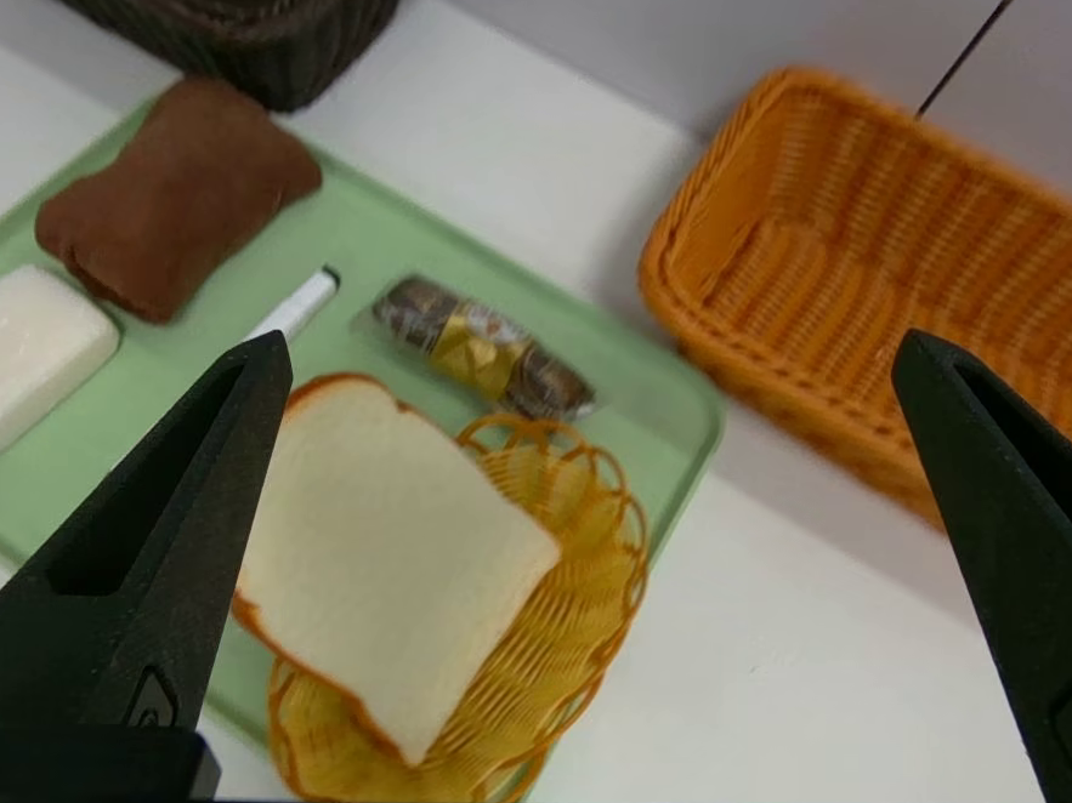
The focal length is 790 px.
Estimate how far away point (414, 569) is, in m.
0.304
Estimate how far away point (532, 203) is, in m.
0.477
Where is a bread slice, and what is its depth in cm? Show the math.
Location: (398, 562)
Edges: (289, 658), (463, 454)
Size in pixels = √((463 − 289)² + (658 − 454)²) = 268 px
Physical size ≈ 9.9 cm
Distance = focal length × physical size / size in pixels = 790 × 9.9 / 268 = 29.2 cm
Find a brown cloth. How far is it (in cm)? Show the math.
Location: (151, 218)
Edges: (84, 283), (267, 116)
Size in pixels = √((267 − 84)² + (283 − 116)²) = 248 px
Physical size ≈ 12.4 cm
Distance = focal length × physical size / size in pixels = 790 × 12.4 / 248 = 39.5 cm
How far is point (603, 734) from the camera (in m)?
0.350
